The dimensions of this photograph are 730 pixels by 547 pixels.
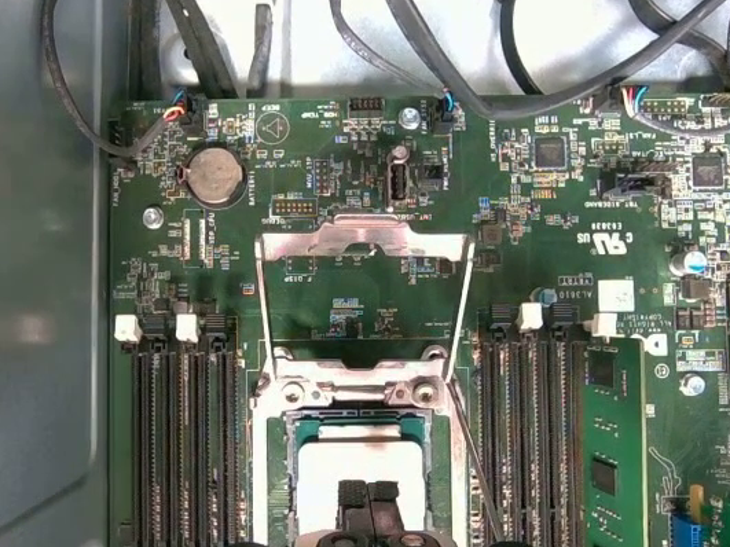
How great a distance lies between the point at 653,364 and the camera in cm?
20.1

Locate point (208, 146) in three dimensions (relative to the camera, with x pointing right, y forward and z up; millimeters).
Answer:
(-57, 198, 46)

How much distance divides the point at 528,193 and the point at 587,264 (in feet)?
0.111

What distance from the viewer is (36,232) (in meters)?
0.153

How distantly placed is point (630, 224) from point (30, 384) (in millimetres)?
206

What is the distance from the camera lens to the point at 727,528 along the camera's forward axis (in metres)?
0.174

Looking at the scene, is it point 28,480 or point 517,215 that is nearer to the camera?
point 28,480

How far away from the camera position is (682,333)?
0.202m

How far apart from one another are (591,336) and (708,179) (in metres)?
0.077

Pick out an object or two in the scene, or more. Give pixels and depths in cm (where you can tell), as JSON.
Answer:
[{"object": "cover plate", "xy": [362, 241]}, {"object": "chip", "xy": [314, 472], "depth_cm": 18.4}]

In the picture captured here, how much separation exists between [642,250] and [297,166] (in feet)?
0.426

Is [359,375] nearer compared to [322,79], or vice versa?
[359,375]

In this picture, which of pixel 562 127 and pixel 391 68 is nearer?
pixel 391 68

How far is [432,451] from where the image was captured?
0.194 meters

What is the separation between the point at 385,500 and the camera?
0.140 m

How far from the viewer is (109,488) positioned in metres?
0.188

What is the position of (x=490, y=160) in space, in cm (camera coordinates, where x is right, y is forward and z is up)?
(4.6, 20.4, 4.2)

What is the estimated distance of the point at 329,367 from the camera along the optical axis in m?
0.186
